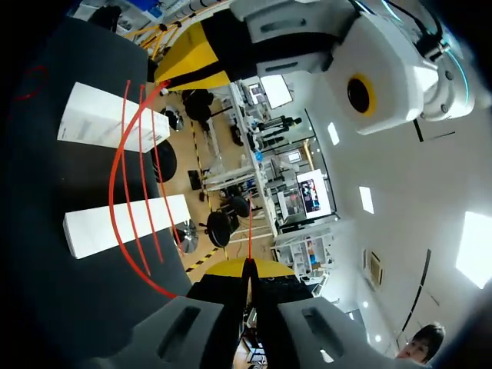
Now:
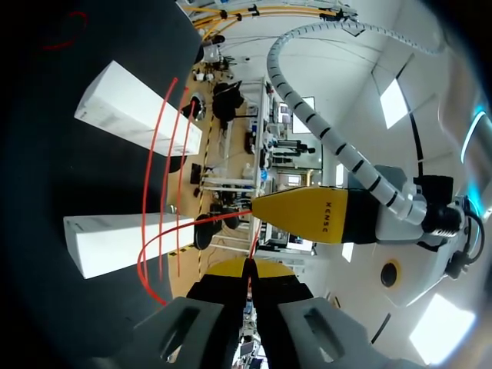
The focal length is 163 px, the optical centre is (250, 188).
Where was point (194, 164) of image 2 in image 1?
[189, 171]
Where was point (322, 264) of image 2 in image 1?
[349, 225]
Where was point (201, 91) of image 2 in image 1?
[171, 103]
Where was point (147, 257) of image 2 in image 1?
[139, 234]
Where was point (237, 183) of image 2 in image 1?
[237, 173]
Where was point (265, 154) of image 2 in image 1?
[252, 137]
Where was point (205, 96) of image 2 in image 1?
[177, 106]
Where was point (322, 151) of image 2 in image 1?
[309, 118]
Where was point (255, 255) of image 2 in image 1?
[282, 239]
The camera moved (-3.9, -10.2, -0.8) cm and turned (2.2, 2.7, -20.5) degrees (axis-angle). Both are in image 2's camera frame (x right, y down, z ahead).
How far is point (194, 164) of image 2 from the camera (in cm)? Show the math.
Match in image 1: (189, 171)
Lens distortion: small
Corrected for the turn = (189, 171) rotated by (-2.2, -2.7, 20.5) degrees = (190, 155)
Parallax in y = 155 - 164 = -9 px, too small to triangulate
Depth ≈ 182.0 cm
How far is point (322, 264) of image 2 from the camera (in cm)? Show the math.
Match in image 1: (349, 225)
Lens distortion: too large to triangulate
Depth ≈ 402.1 cm
